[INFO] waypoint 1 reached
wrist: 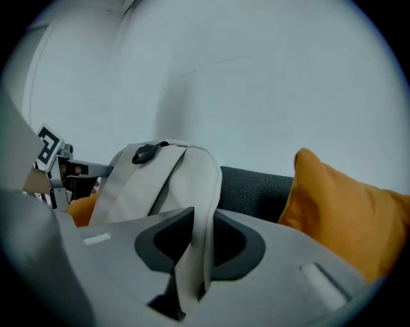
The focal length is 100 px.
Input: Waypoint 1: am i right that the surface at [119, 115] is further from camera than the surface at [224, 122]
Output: yep
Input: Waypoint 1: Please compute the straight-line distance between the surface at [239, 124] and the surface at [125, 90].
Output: 755 millimeters
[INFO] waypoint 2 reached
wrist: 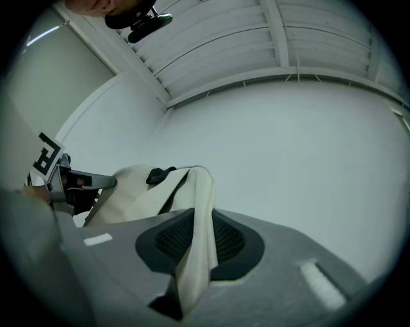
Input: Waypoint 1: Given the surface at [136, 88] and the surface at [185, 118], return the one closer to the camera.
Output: the surface at [185, 118]
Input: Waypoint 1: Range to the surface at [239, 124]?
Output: 229 millimeters
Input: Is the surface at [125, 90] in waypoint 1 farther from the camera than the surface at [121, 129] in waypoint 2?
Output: nope
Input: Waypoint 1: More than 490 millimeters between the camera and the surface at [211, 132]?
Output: nope
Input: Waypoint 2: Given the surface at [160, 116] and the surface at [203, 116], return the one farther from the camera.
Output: the surface at [160, 116]
